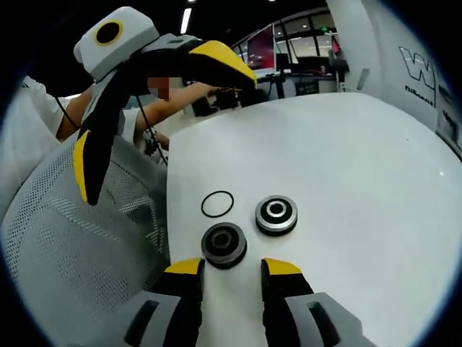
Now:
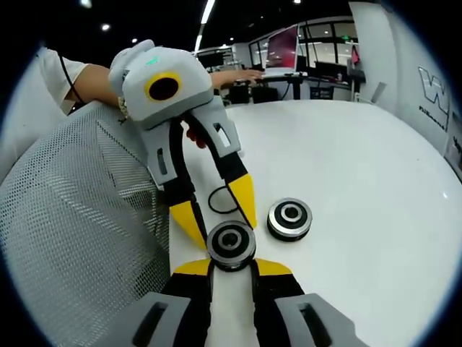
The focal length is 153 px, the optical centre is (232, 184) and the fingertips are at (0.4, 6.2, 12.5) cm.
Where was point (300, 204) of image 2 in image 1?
[285, 200]
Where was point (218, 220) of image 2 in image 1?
[210, 223]
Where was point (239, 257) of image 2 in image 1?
[231, 255]
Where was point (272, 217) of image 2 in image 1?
[259, 215]
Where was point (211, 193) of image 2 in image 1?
[203, 200]
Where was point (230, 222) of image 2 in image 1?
[221, 224]
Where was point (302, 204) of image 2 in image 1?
[287, 200]
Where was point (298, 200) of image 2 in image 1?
[282, 196]
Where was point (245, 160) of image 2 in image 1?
[232, 165]
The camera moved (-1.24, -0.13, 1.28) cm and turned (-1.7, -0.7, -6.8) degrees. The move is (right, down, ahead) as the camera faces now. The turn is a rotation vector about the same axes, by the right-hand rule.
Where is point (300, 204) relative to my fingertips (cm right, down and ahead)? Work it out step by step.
Same point in image 1: (285, 200)
Lens distortion: too large to triangulate
Depth ≈ 13.5 cm
Right of the camera ≈ 6.5 cm
Down from the camera ≈ 1.9 cm
From the fingertips = (right, down, depth) - fingertips = (6.5, 1.9, 13.5) - (0.4, 6.2, 12.5) = (6.1, -4.3, 1.0) cm
Between the fingers? no
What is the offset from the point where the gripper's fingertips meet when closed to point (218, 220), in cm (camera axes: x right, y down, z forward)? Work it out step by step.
Same point in image 1: (210, 223)
Lens distortion: small
Corrected for the turn = (210, 223) rotated by (1.7, 0.7, 6.8) degrees = (208, 215)
Disparity in x = 208 - 218 = -10 px
Pixels from centre = 208 - 232 = -24 px
Depth = (focal length · move right - pixels from centre · move ahead) / disparity = (153 · (-1.24) - (-24) · 1.28) / (-10) = (-189.72 - (-30.72)) / (-10) = -159 / (-10) = 15.9 cm
Right of the camera ≈ -1.6 cm
Down from the camera ≈ 3.8 cm
From the fingertips = (right, down, depth) - fingertips = (-1.6, 3.8, 15.9) - (0.4, 6.2, 12.5) = (-2.0, -2.4, 3.4) cm
Between the fingers? no
